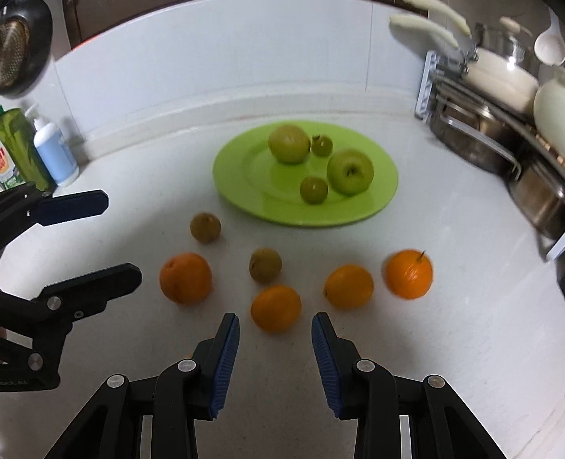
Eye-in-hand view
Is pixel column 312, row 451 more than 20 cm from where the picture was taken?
No.
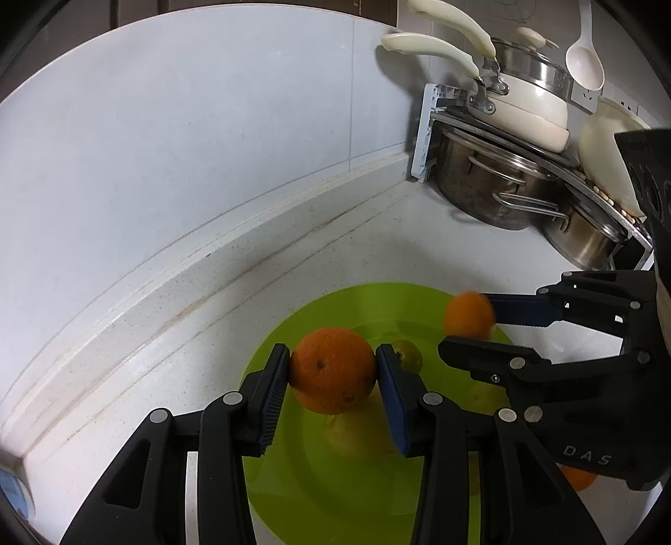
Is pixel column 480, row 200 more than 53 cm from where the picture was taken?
No.
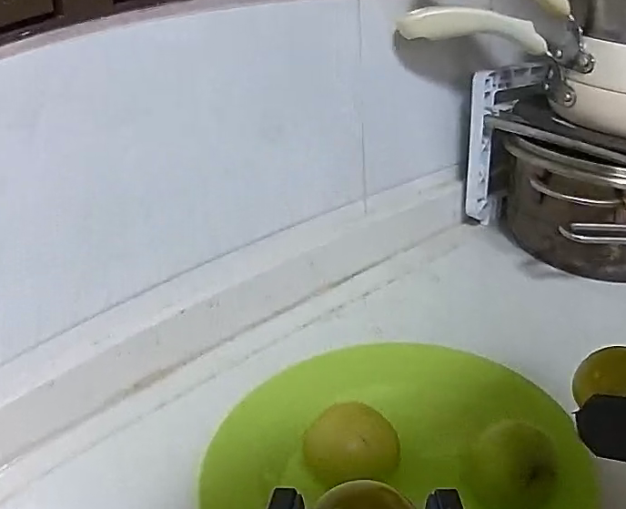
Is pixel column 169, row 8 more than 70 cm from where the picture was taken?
No.
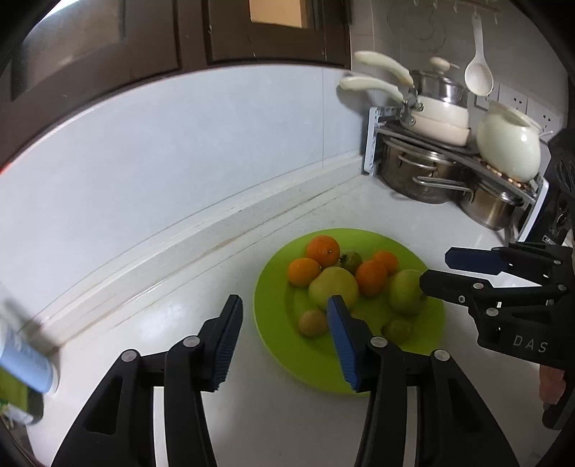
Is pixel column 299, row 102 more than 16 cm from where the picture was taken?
Yes.
